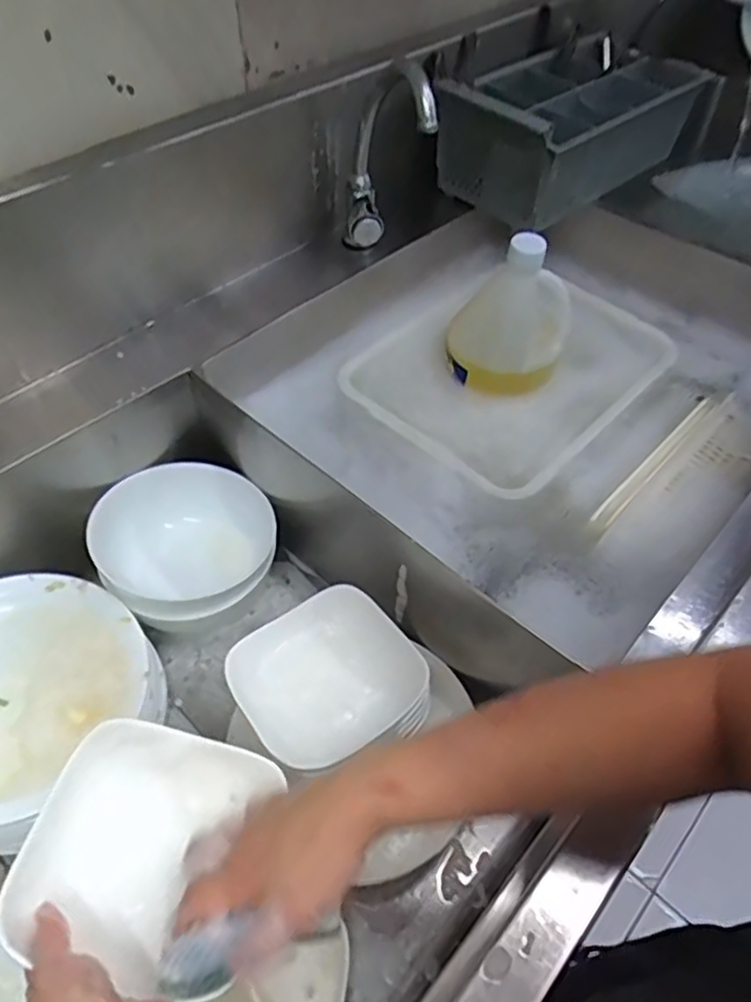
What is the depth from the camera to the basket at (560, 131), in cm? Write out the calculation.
Edges: (436, 167), (721, 82)
Real size across the view ≈ 41.4 cm
Size in the image = √((721 - 436)² + (167 - 82)²) = 297 px
Focal length ≈ 680 px
Depth = focal length · real size / size in the image = 680 · 41.4 / 297 = 94.8 cm
